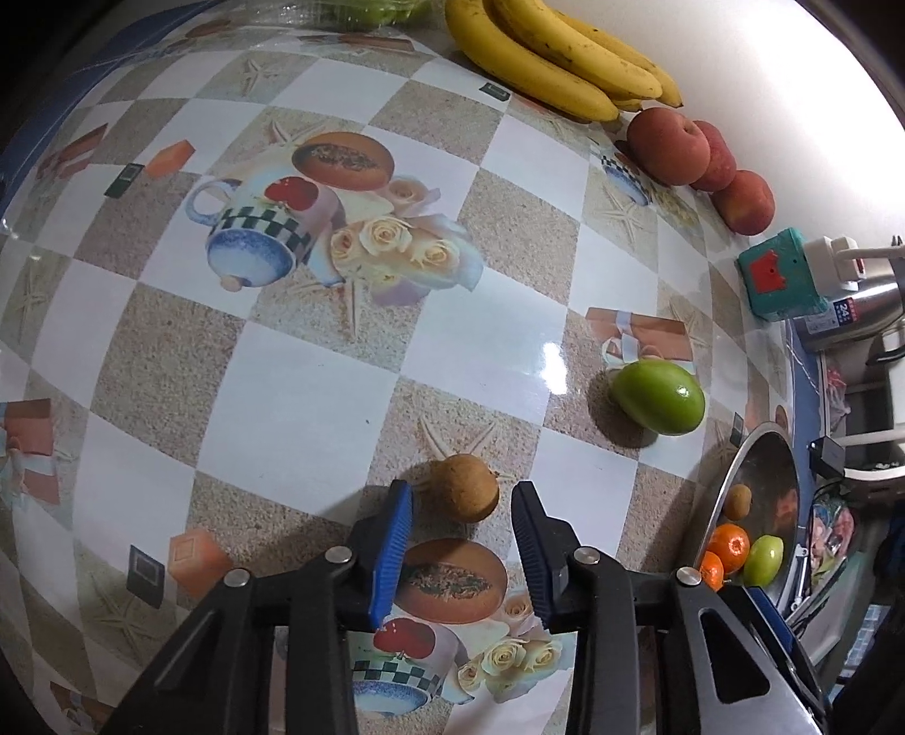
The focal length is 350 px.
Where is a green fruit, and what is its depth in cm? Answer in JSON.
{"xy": [655, 391], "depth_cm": 14.3}
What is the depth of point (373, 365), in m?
0.130
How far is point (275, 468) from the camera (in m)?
0.114
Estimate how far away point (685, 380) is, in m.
0.145
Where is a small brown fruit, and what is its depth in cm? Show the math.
Pixel: (466, 488)
Opposite edges: (449, 457), (484, 518)
Span in pixels = √((484 - 449)² + (518 - 457)²) = 70 px
Actual span ≈ 2.5 cm
Depth = focal length × actual span / span in pixels = 350 × 2.5 / 70 = 12.5 cm
